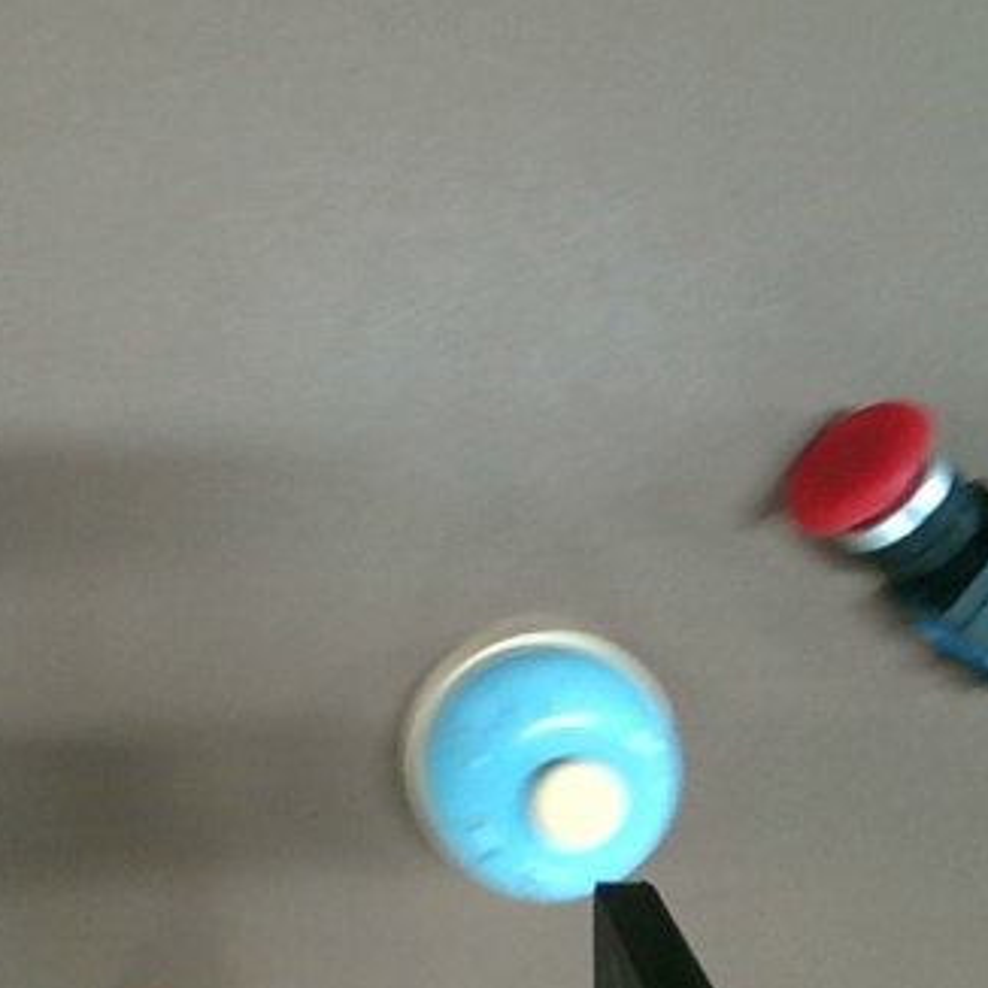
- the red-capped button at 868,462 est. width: 3.8 centimetres
